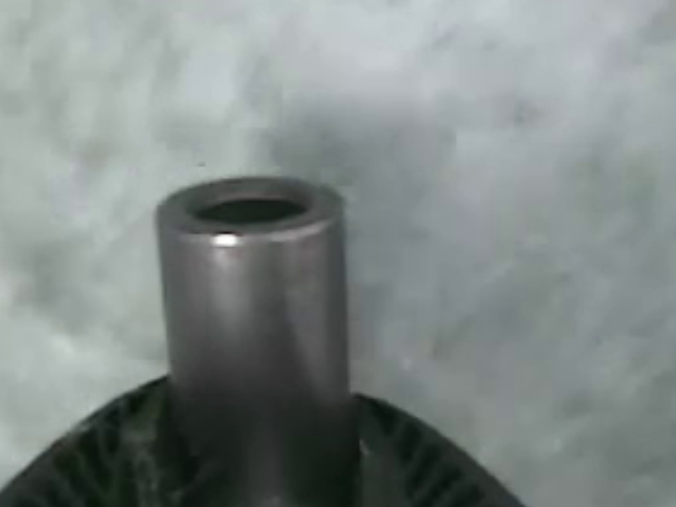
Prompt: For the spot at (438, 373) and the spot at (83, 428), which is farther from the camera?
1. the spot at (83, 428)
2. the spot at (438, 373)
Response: 2

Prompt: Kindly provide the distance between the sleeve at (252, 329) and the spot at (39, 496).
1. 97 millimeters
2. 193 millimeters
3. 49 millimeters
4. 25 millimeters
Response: 4

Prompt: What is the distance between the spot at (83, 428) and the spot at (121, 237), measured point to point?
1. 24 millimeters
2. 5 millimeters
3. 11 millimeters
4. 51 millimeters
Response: 1

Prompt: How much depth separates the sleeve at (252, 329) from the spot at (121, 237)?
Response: 20 millimeters

